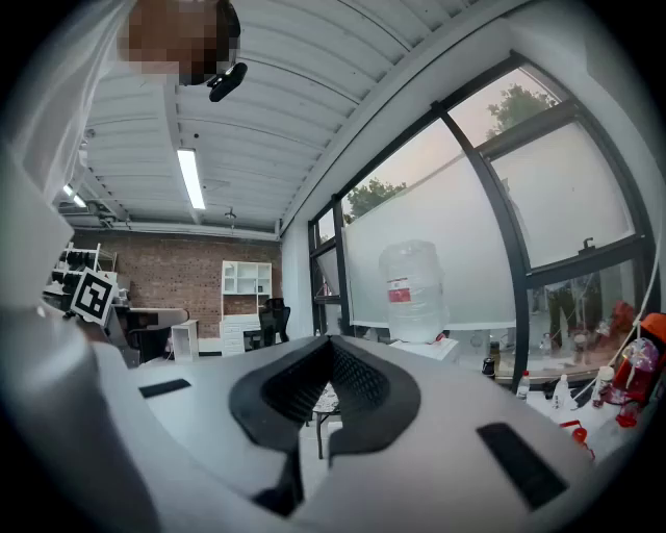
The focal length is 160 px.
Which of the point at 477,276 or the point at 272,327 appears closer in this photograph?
the point at 477,276

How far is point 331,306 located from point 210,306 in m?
2.46

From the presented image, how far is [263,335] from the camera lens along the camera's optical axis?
200.5 centimetres

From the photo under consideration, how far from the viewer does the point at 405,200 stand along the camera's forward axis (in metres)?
1.32

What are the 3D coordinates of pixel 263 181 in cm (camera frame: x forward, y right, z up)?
(218.5, -106.2, 121.9)

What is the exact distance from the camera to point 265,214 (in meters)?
3.13

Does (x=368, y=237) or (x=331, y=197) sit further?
(x=331, y=197)

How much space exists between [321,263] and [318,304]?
2.350ft

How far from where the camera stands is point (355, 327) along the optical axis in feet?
6.13

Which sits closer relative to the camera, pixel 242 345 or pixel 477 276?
pixel 477 276

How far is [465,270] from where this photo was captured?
0.87 metres

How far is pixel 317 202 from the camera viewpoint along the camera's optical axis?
2.48 metres

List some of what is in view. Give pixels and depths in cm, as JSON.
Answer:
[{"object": "bottle", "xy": [415, 293], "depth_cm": 58.8}]

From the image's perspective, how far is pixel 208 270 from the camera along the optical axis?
9.155ft

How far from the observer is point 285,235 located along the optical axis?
3.47 metres

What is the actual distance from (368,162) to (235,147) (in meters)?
1.64

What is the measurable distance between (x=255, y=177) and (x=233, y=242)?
1.75m

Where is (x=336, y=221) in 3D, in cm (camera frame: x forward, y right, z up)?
(216.4, 6.2, 54.6)
